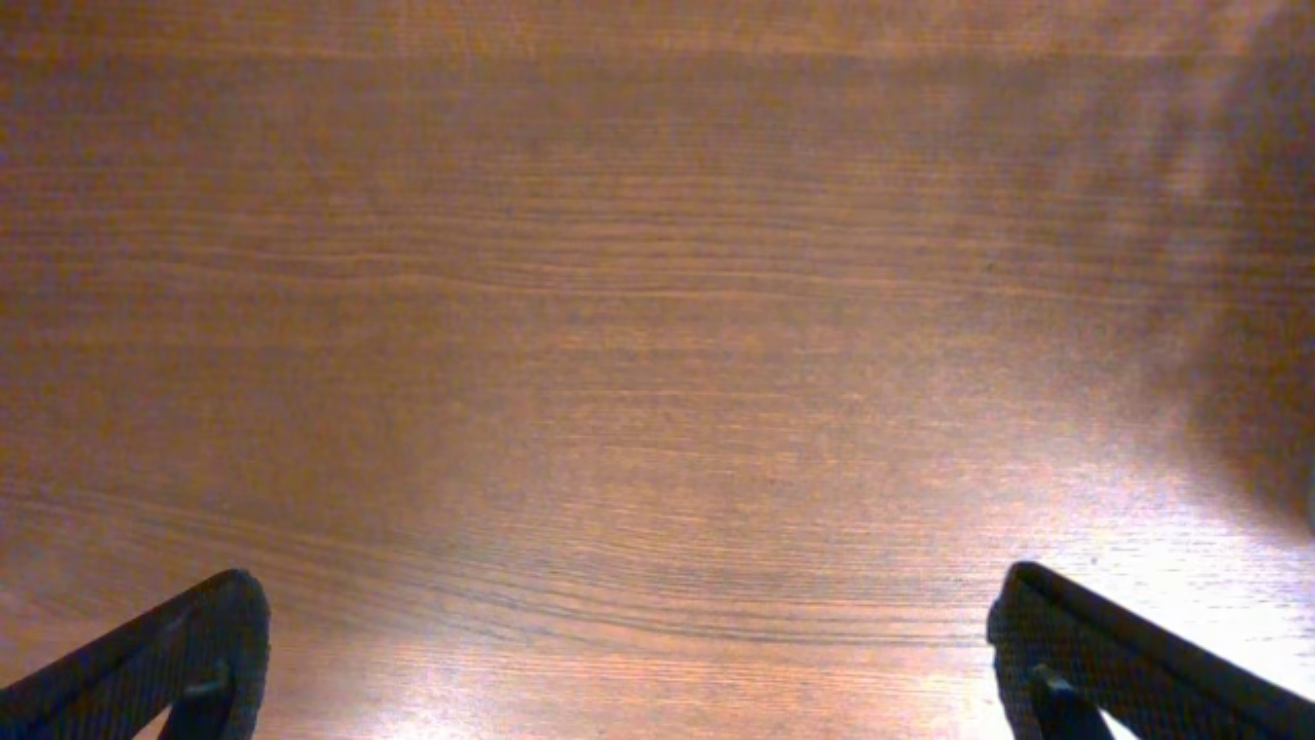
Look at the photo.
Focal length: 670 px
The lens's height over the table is 0.305 m.
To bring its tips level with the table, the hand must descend 0.215 m.
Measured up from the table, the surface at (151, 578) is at 0.000 m.
